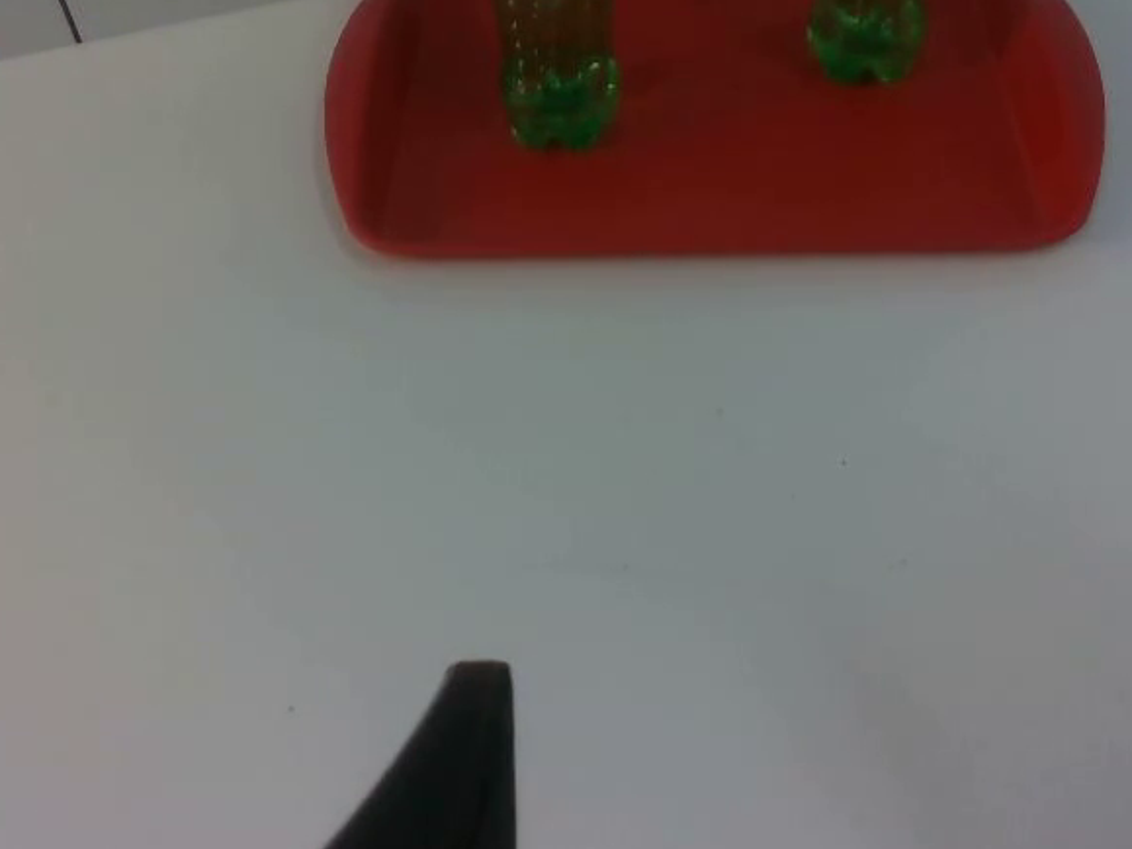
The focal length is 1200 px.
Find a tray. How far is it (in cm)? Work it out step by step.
Position in the image: (696, 175)
Endpoints: (325, 104), (1103, 94)
Span in pixels = √((1103 - 325)² + (104 - 94)²) = 778 px
Physical span ≈ 38.1 cm
Depth = focal length × physical span / span in pixels = 1200 × 38.1 / 778 = 58.8 cm
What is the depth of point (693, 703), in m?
0.42
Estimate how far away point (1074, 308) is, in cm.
52.9
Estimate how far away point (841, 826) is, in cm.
39.2
